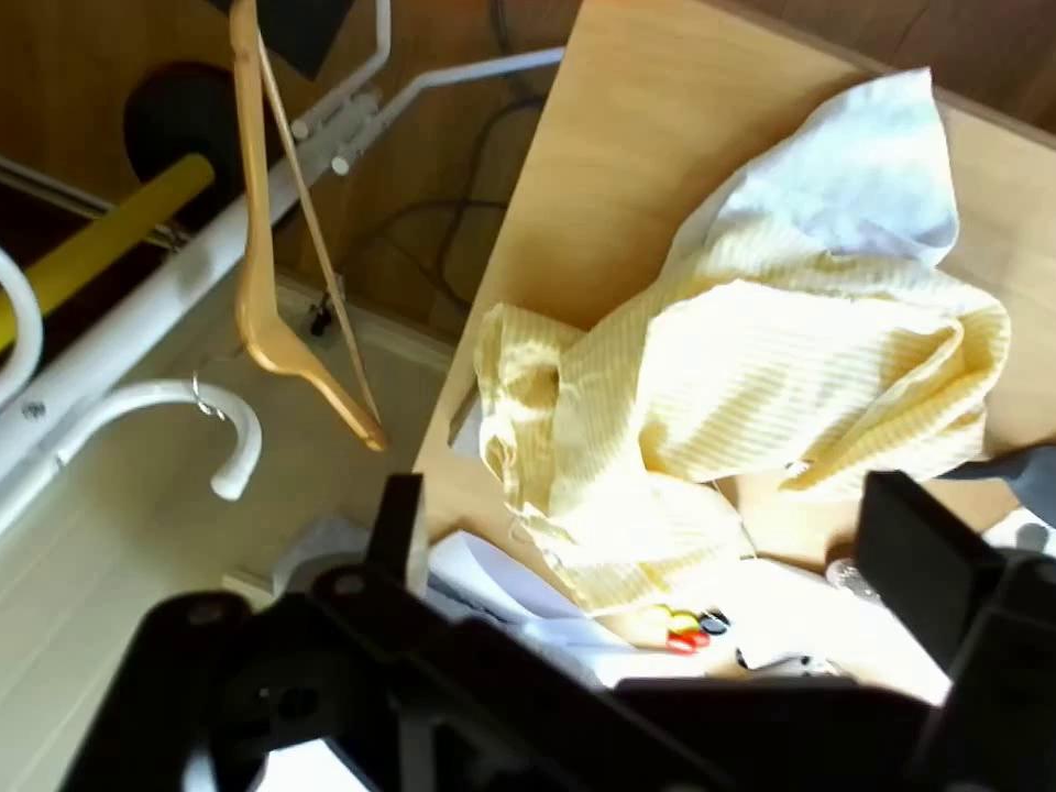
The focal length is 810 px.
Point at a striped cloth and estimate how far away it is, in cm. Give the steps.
Position in the image: (794, 359)
Endpoints: (503, 484), (999, 303)
Size in the image = sqrt((999 - 503)^2 + (484 - 303)^2) = 528 px
True size: about 40.9 cm
Distance = focal length * true size / size in the image = 810 * 40.9 / 528 = 62.7 cm
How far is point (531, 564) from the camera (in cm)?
87.0
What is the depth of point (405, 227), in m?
1.550
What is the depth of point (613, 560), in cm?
71.6
